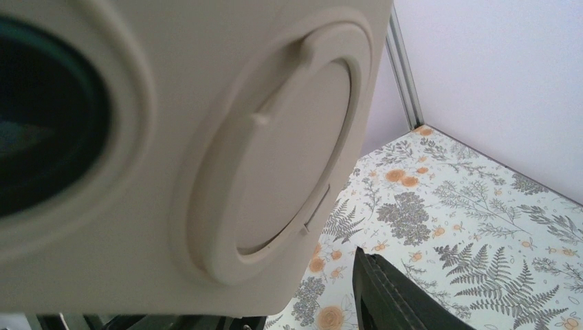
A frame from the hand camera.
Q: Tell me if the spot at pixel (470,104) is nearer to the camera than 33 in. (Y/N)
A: Y
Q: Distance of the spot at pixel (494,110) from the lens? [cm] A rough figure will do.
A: I'd estimate 49 cm.
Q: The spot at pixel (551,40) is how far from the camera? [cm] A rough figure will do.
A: Somewhere near 34 cm.
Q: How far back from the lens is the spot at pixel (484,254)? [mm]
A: 410 mm or so.
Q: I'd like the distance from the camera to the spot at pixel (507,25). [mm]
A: Somewhere near 389 mm.
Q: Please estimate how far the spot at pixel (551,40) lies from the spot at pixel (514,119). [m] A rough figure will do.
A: 0.14 m
